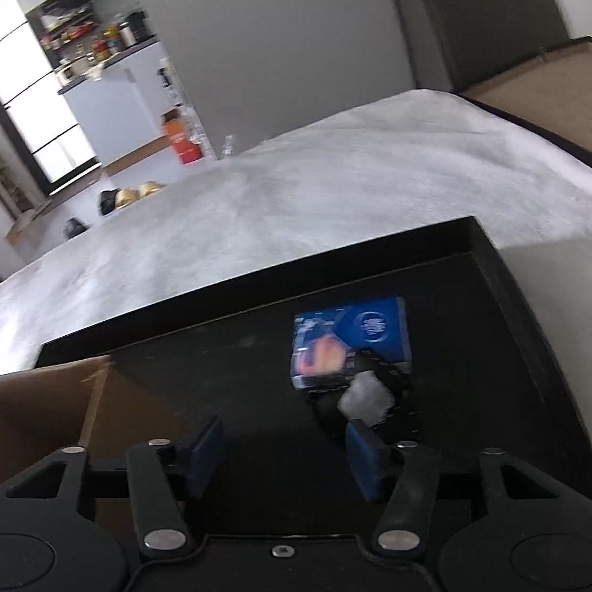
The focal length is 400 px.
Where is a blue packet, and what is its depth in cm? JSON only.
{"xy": [326, 337], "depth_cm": 24.4}
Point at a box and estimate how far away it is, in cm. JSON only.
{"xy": [13, 419], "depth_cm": 24.4}
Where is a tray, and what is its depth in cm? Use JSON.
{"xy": [211, 349], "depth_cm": 29.8}
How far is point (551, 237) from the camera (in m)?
0.262
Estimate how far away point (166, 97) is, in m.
2.120
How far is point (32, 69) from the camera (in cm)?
203.5
